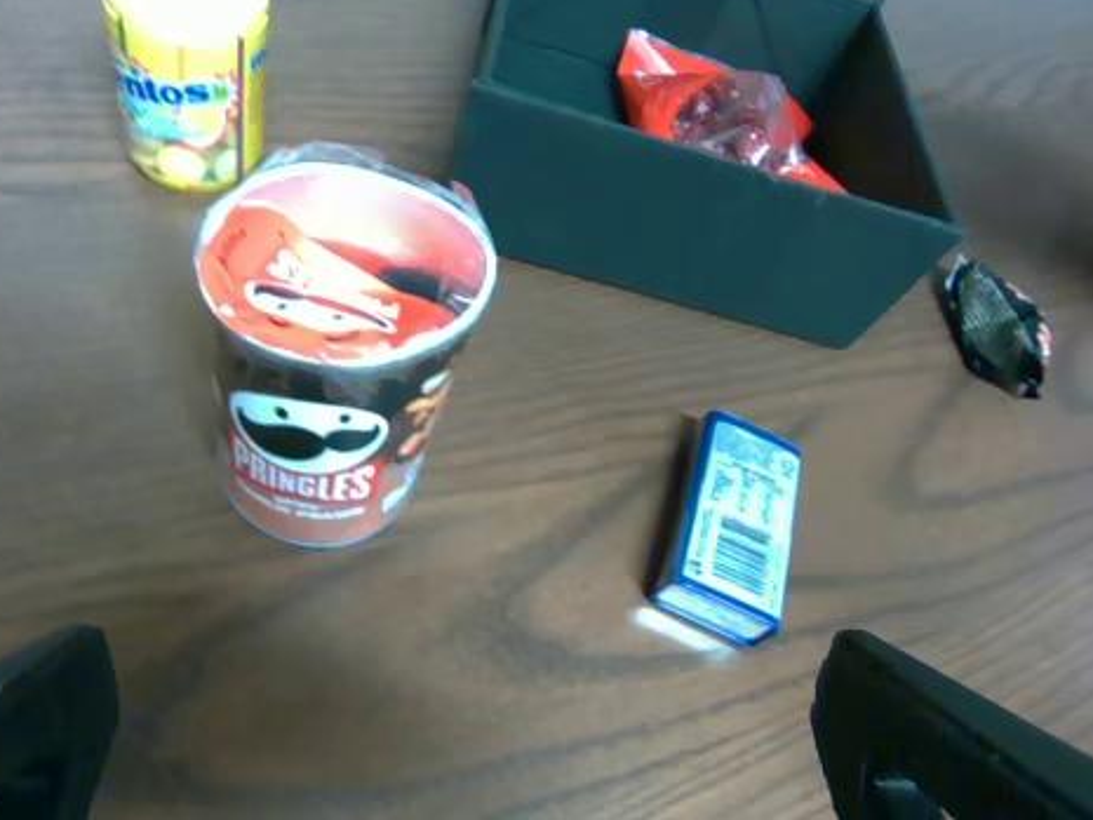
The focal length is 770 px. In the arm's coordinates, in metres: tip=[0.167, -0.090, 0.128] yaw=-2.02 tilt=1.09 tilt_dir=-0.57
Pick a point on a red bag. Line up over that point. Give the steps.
Red bag: at (701, 104)
Where the gripper would land: (335, 812)
Error right in the picture ~ 0.140 m
Error up in the picture ~ 0.303 m
Picture right, in the arm's axes = (cos(yaw), sin(yaw)) = (cos(-2.02), sin(-2.02)) = (-0.434, -0.901)
Picture up, in the arm's axes = (-sin(yaw), cos(yaw)) = (0.901, -0.434)
Move = error right * picture right + error up * picture up = 0.140 * (-0.434, -0.901) + 0.303 * (0.901, -0.434) = (0.212, -0.258) m
Target = tip + move = (0.167, -0.090) + (0.212, -0.258) = (0.379, -0.348) m
Distance to move = sqrt(0.212**2 + (-0.258)**2) = 0.334 m
Lined up before moving (within 0.02 m)? 0.334 >= 0.02, so no
